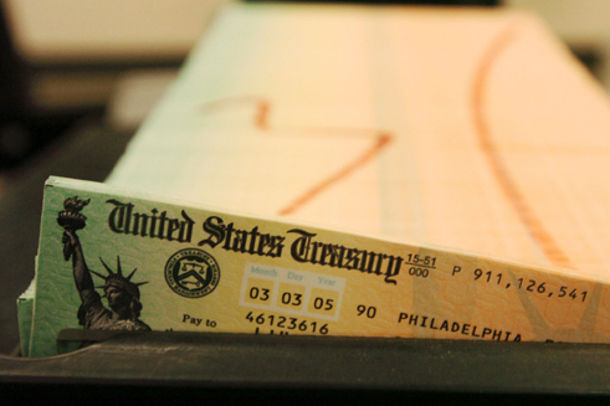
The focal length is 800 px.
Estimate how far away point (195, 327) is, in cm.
20.2
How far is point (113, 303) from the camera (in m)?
0.201
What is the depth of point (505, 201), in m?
0.260
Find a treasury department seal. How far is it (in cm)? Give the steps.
Pixel: (191, 273)
Endpoints: (165, 268), (220, 277)
Size in the image = √((220 − 165)² + (277 − 268)²) = 56 px
Actual size ≈ 1.4 cm
Depth = focal length × actual size / size in the image = 800 × 1.4 / 56 = 20.0 cm
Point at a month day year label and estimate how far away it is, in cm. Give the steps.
Pixel: (291, 291)
Endpoints: (241, 283), (341, 299)
Size in the image = √((341 − 241)² + (299 − 283)²) = 101 px
Actual size ≈ 2.5 cm
Depth = focal length × actual size / size in the image = 800 × 2.5 / 101 = 19.8 cm
